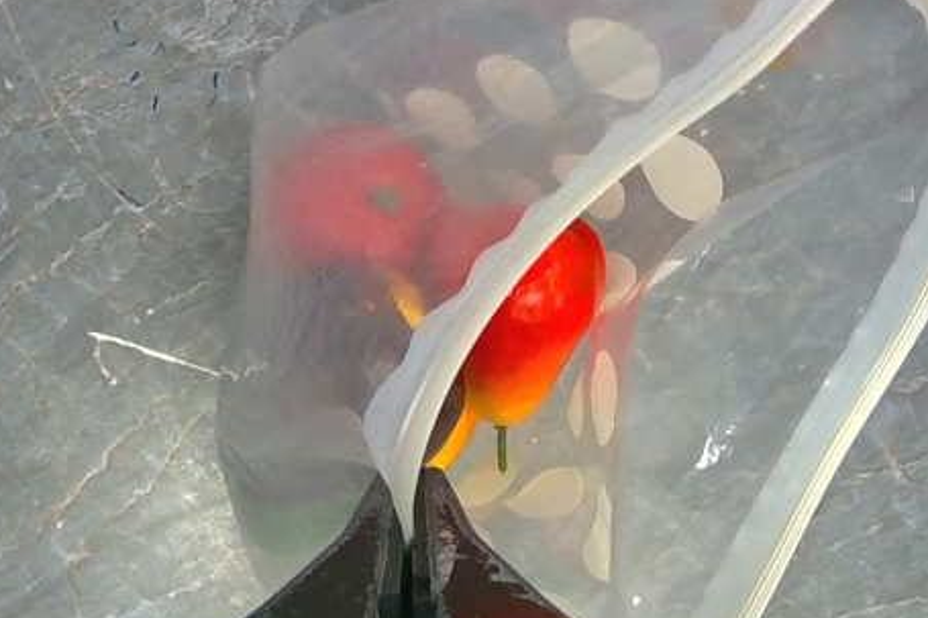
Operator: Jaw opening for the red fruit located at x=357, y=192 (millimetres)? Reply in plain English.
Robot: The real width of the red fruit located at x=357, y=192 is roughly 75mm.
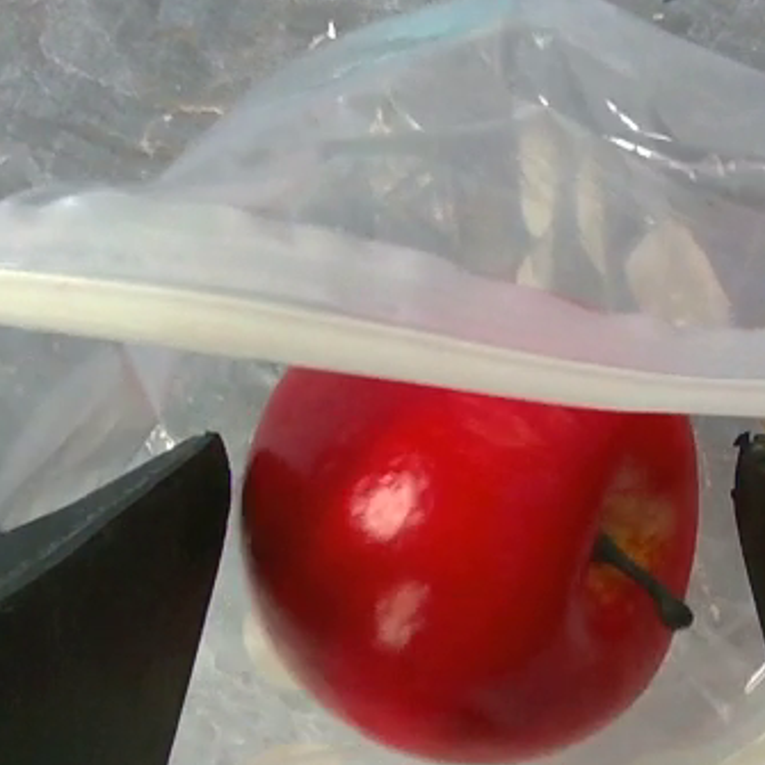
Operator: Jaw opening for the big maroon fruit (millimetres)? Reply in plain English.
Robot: The real width of the big maroon fruit is roughly 70mm.
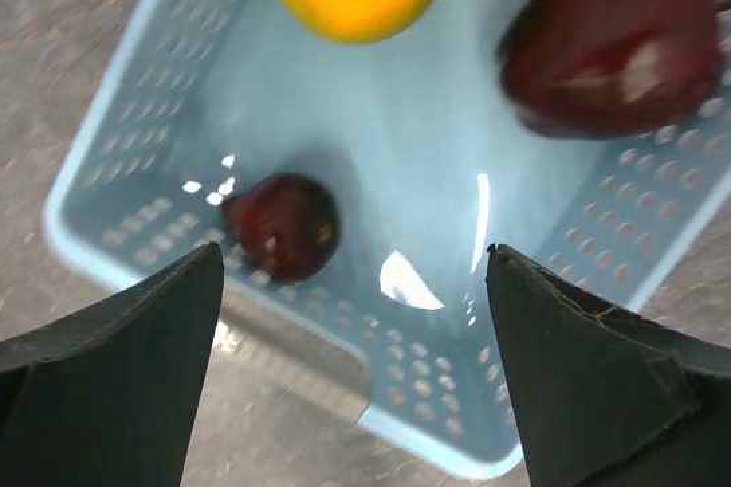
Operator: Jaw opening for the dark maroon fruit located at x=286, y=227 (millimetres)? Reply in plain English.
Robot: The real width of the dark maroon fruit located at x=286, y=227 is roughly 47mm.
